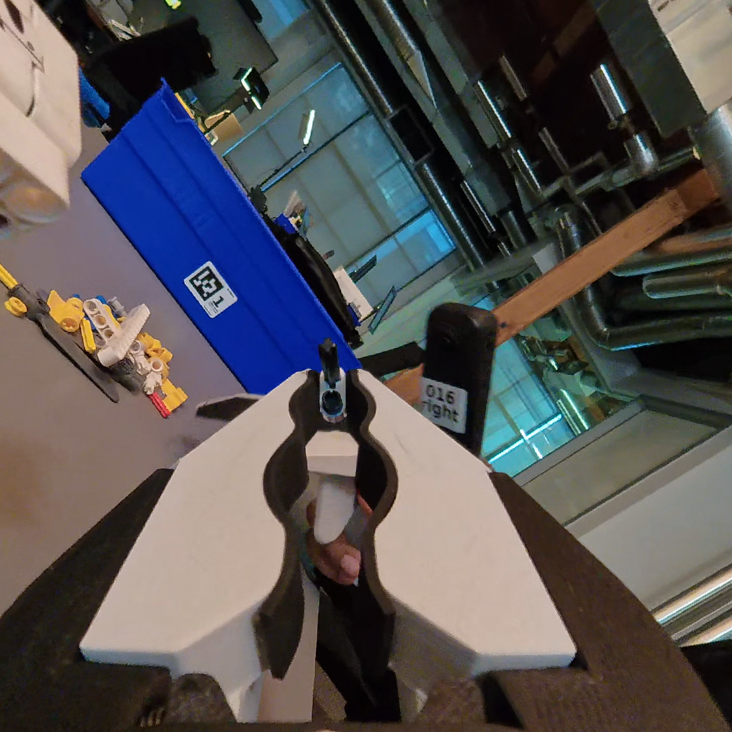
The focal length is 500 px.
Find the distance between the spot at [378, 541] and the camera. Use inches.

3

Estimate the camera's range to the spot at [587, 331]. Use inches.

174

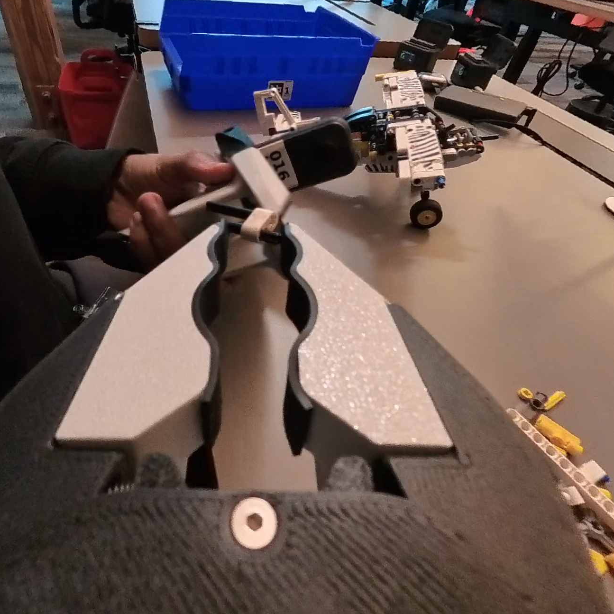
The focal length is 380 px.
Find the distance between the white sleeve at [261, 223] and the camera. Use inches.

6

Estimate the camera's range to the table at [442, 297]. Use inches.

14

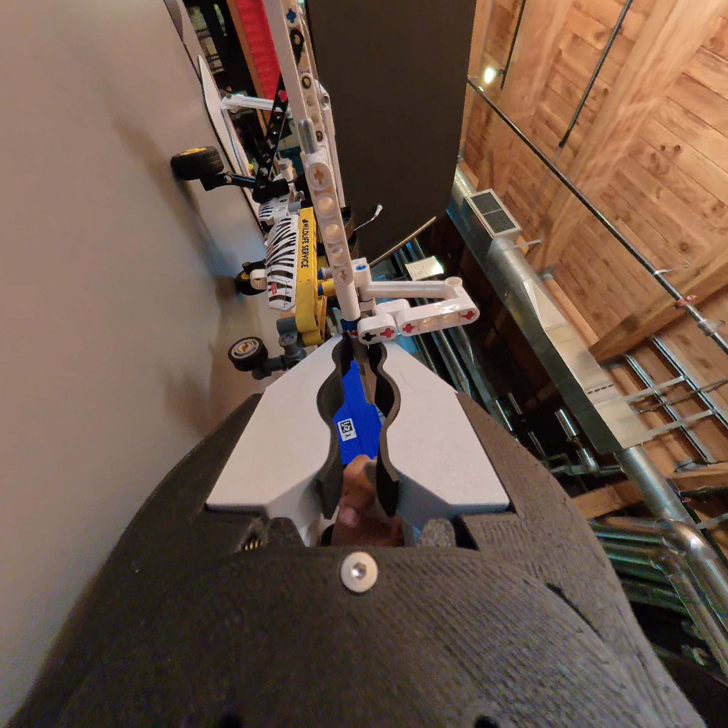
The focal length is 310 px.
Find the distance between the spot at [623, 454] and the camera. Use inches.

96

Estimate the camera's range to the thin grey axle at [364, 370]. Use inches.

5

